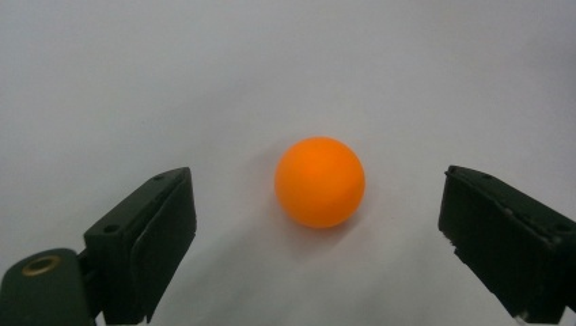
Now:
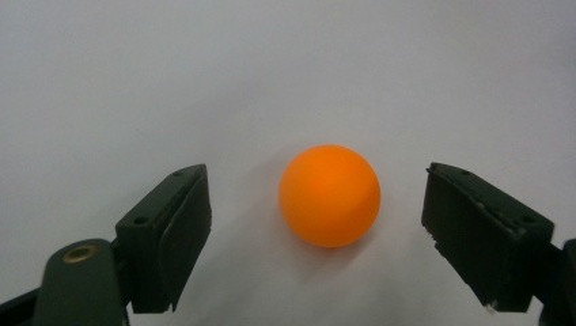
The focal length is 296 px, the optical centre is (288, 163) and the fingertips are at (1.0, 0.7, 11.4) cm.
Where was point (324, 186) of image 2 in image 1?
[316, 174]
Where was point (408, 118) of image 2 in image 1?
[398, 115]
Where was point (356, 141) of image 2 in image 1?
[347, 136]
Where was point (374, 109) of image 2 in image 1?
[365, 105]
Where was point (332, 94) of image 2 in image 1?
[324, 90]
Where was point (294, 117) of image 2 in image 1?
[288, 112]
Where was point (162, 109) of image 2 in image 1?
[160, 105]
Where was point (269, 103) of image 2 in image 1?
[264, 99]
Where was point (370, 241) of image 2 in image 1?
[356, 223]
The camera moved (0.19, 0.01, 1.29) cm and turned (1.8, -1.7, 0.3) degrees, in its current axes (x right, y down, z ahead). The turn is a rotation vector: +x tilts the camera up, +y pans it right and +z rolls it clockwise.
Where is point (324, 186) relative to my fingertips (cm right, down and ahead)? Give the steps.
Same point in image 1: (316, 174)
Lens distortion: small
Without the rotation = (316, 174) rotated by (-1.8, 1.7, -0.3) degrees = (325, 183)
Shift in y = 183 − 186 = -3 px, too small to triangulate
Estimated depth ≈ 10.2 cm
Right of the camera = (x − centre x) × depth ÷ focal length = (324 − 288) × 10.2 ÷ 296 = 1.2 cm
Down from the camera = (y − centre y) × depth ÷ focal length = (186 − 163) × 10.2 ÷ 296 = 0.8 cm
From the fingertips = (right, down, depth) − fingertips = (1.2, 0.8, 10.2) − (1.0, 0.7, 11.4) = (0.2, 0.1, -1.2) cm
Between the fingers? yes
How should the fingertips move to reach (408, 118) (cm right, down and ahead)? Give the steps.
Same point in image 1: (398, 115)
Lens distortion: small
Without the rotation = (398, 115) rotated by (-1.8, 1.7, -0.3) degrees = (407, 123)
Shift in y = 123 − 118 = 5 px, too small to triangulate
Estimated depth ≈ 17.0 cm
Right of the camera = (x − centre x) × depth ÷ focal length = (408 − 288) × 17.0 ÷ 296 = 6.9 cm
Down from the camera = (y − centre y) × depth ÷ focal length = (118 − 163) × 17.0 ÷ 296 = -2.6 cm
From the fingertips = (right, down, depth) − fingertips = (6.9, -2.6, 17.0) − (1.0, 0.7, 11.4) = (5.9, -3.3, 5.6) cm
Between the fingers? no
